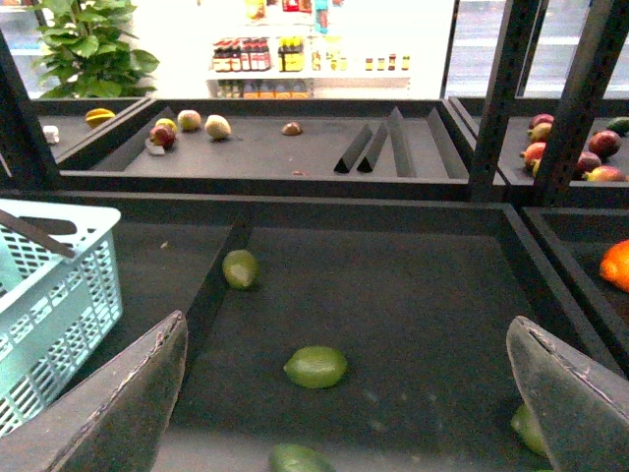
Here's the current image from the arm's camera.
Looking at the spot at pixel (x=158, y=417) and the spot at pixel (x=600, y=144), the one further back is the spot at pixel (x=600, y=144).
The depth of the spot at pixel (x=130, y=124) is 1446 mm.
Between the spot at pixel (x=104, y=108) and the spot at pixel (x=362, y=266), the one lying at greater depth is the spot at pixel (x=104, y=108).
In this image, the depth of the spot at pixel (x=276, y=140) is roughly 1395 mm.
